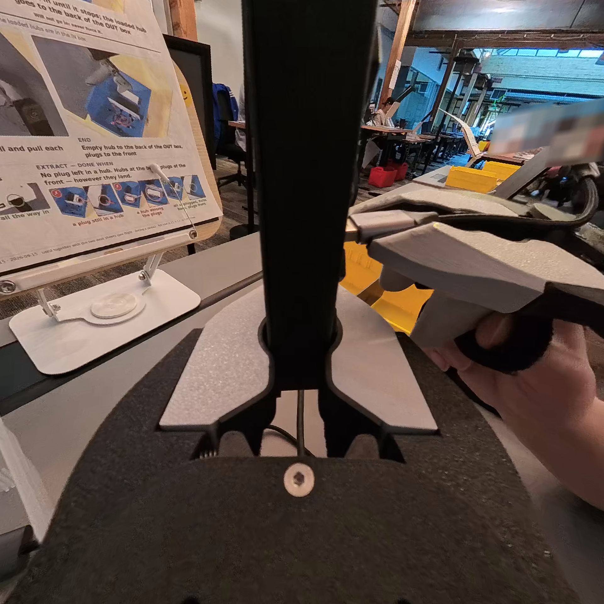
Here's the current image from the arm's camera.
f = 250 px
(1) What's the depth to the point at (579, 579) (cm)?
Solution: around 22.5 centimeters
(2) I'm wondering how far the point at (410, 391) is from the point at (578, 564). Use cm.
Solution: around 35.0 centimeters
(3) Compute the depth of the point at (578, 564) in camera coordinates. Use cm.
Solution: around 23.3 centimeters
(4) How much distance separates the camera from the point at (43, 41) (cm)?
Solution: around 23.8 centimeters
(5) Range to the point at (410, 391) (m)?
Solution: around 0.072 meters
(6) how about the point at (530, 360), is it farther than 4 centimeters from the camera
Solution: yes
